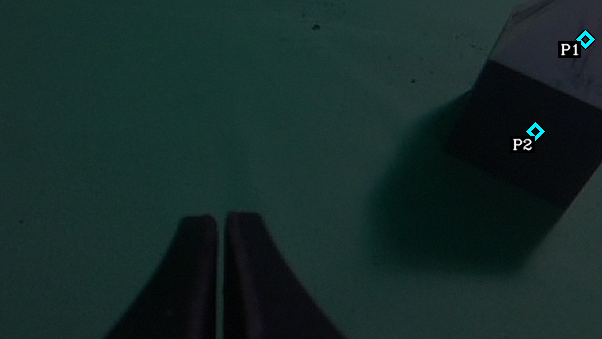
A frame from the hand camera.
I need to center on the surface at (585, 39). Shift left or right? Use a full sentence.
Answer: In the photo, the surface at (585, 39) is found to the right of the gripper.
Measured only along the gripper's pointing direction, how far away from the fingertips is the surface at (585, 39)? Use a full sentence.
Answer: Along where the gripper points, the separation between its tips and the surface at (585, 39) is 0.204 m.
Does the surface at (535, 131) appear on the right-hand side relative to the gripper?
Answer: yes
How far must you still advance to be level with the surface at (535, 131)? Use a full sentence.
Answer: Looking down the gripper's axis, the fingertips are behind the surface at (535, 131) by 0.189 m.
